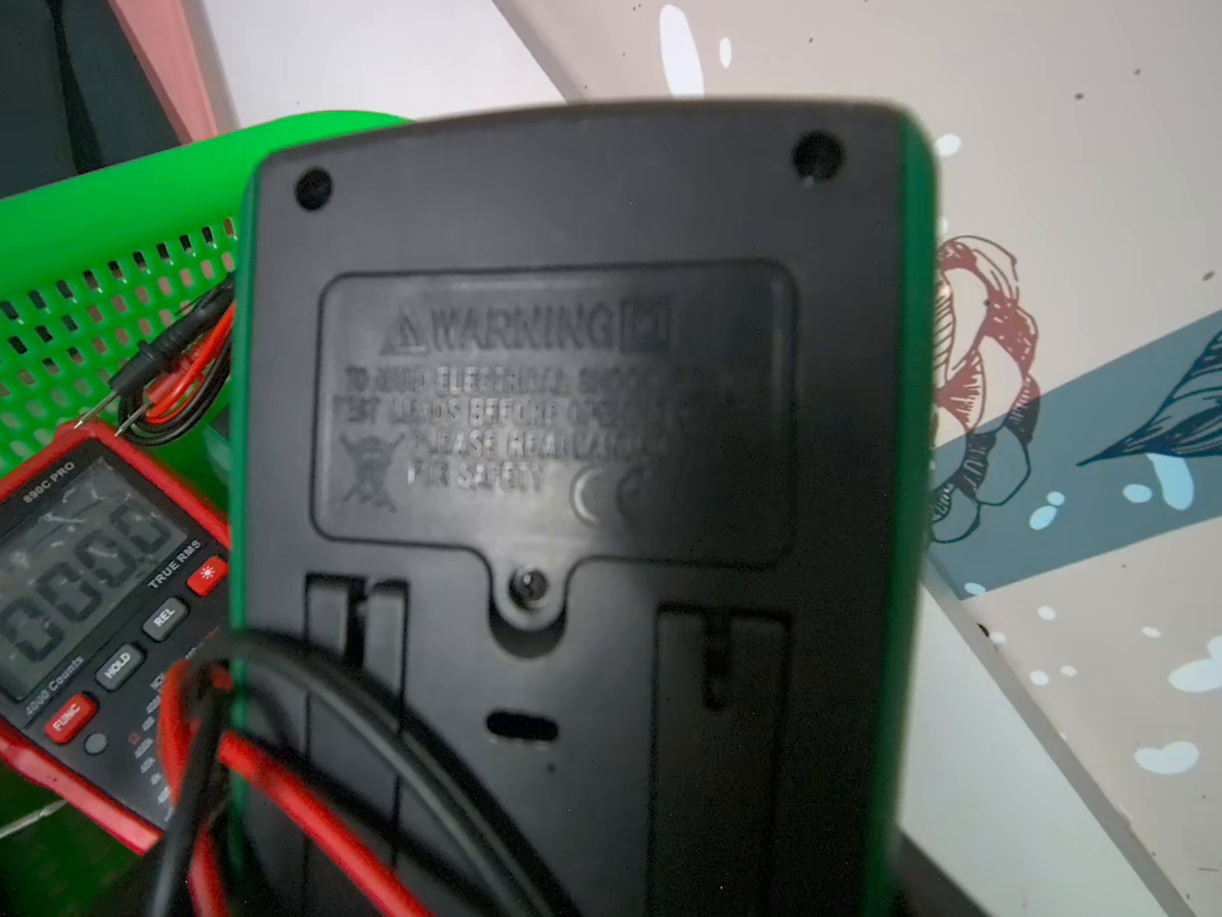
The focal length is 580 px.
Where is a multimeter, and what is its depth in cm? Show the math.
Position in the image: (571, 480)
Edge pixels: (232, 522), (921, 543)
Size in the image = sqrt((921 - 232)^2 + (543 - 522)^2) = 689 px
Physical size ≈ 7.9 cm
Depth = focal length * physical size / size in the image = 580 * 7.9 / 689 = 6.7 cm
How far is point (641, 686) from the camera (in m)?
0.062
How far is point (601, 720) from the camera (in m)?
0.063
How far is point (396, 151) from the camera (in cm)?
7.1
